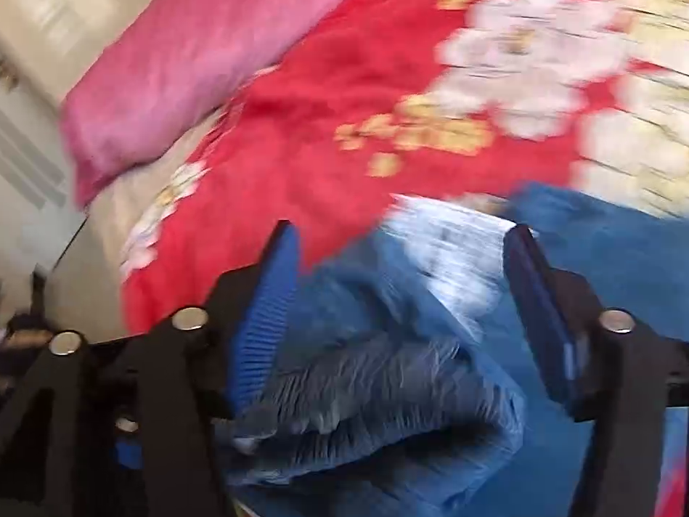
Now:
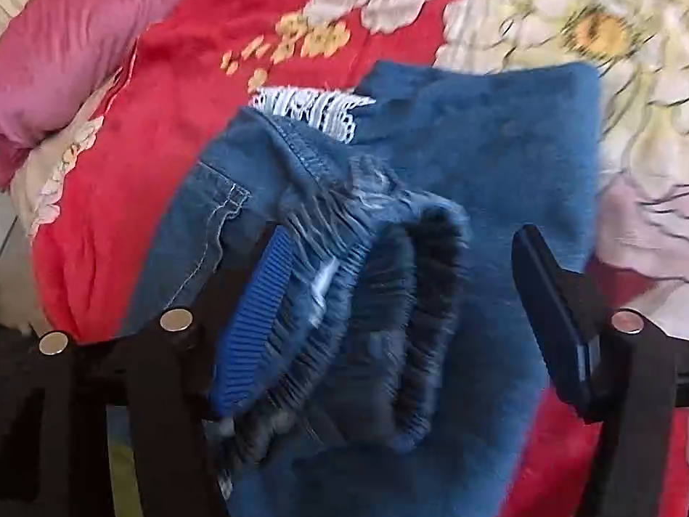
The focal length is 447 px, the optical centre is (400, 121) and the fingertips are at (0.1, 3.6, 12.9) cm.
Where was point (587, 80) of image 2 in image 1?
out of view
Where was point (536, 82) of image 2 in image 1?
[687, 231]
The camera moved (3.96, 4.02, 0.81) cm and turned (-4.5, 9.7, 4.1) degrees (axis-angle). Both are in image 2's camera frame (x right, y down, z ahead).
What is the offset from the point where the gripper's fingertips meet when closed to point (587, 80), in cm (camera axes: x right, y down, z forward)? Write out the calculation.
In image 1: out of view, so can't triangulate
Depth by eye ≈ 16.5 cm
Right of the camera ≈ 7.4 cm
Down from the camera ≈ -1.6 cm
From the fingertips = (right, down, depth) - fingertips = (7.4, -1.6, 16.5) - (0.1, 3.6, 12.9) = (7.3, -5.2, 3.6) cm
Would the fingertips close on that exact spot? no
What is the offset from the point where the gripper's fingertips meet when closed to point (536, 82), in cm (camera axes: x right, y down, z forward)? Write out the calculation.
In image 1: (687, 231)
Lens distortion: too large to triangulate
Depth by eye ≈ 17.0 cm
Right of the camera = (x - centre x) * depth / focal length = (536 - 400) * 17.0 / 447 = 5.2 cm
Down from the camera = (y - centre y) * depth / focal length = (82 - 121) * 17.0 / 447 = -1.5 cm
From the fingertips = (right, down, depth) - fingertips = (5.2, -1.5, 17.0) - (0.1, 3.6, 12.9) = (5.1, -5.1, 4.1) cm
Would the fingertips close on that exact spot? no
